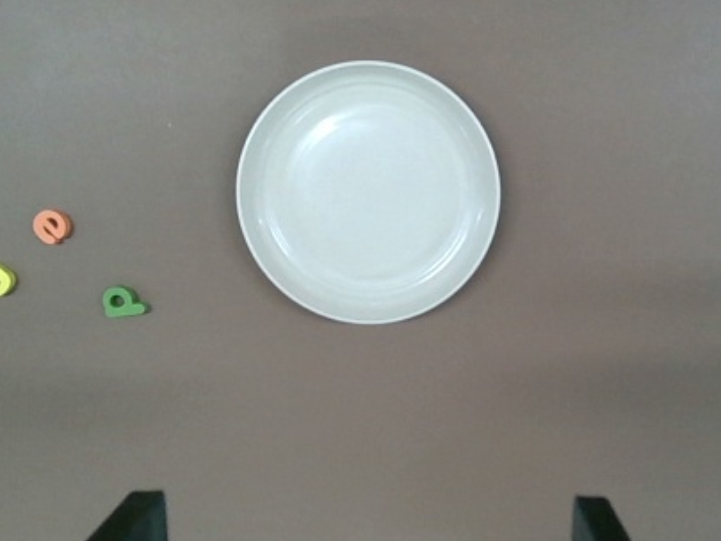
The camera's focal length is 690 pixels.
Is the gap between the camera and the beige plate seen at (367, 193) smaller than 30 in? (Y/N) Y
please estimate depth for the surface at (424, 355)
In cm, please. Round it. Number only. 57
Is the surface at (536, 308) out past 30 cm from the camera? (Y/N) Y
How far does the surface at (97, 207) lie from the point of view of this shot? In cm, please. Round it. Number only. 56
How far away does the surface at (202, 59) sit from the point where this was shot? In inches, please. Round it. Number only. 21
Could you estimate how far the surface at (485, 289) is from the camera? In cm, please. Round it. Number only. 55
